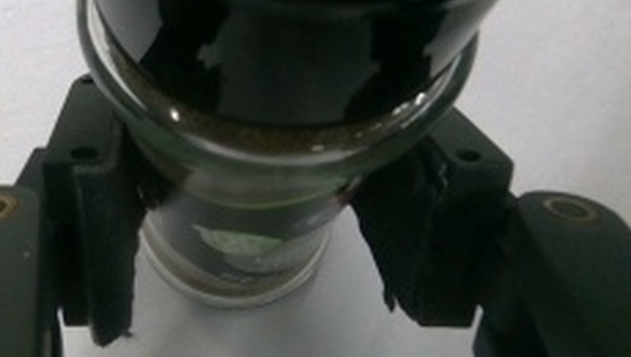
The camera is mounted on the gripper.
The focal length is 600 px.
**Question:** Camera distance of the small jar located at (x=251, y=215) (millimetres)?
**Answer:** around 68 mm

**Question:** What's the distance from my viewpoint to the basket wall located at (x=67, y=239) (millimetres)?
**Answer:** not found

